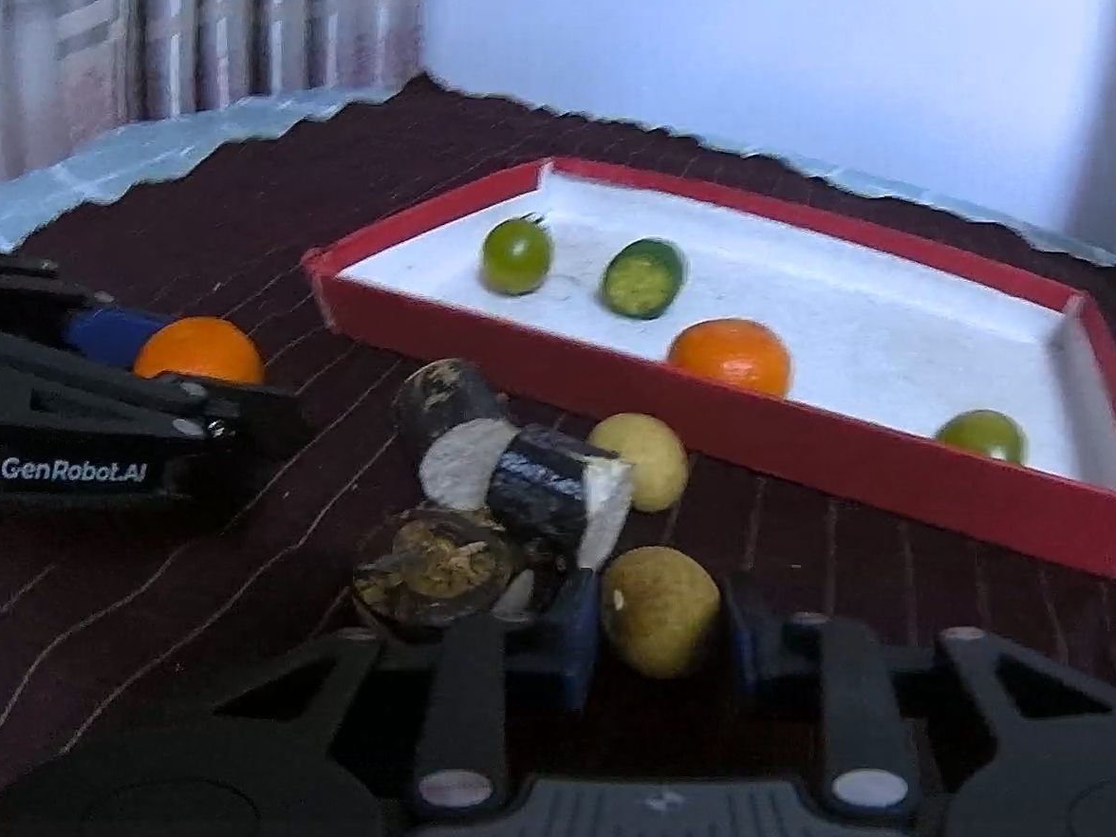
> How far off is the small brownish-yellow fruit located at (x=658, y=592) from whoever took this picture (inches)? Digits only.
5.1
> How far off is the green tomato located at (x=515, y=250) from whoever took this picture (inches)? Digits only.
12.0
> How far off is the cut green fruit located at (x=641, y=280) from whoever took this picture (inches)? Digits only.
11.8
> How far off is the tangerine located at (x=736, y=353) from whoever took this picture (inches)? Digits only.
9.1
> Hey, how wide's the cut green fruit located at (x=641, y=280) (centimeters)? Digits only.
3.2
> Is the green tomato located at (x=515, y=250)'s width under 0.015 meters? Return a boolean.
False
